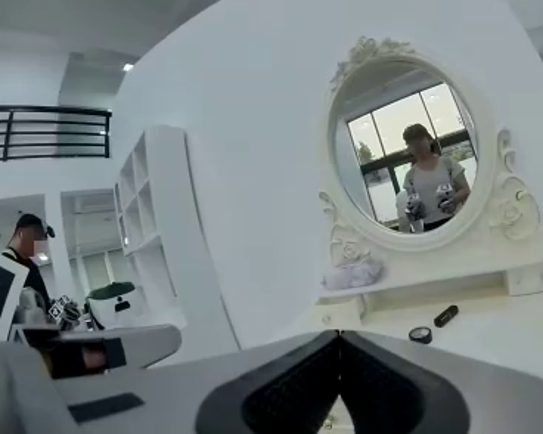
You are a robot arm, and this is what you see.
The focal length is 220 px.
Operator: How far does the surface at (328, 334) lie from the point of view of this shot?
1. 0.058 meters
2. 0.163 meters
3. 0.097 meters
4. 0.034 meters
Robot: 3
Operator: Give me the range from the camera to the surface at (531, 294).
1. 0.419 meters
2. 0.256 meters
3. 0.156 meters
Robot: 2
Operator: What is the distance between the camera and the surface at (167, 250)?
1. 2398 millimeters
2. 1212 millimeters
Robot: 2
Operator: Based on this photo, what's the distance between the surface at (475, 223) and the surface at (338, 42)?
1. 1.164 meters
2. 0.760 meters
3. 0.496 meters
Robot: 2
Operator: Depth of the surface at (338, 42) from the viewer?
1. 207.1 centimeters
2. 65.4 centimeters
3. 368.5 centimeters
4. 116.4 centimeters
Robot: 2
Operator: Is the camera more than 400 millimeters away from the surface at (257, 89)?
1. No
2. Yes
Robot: 2
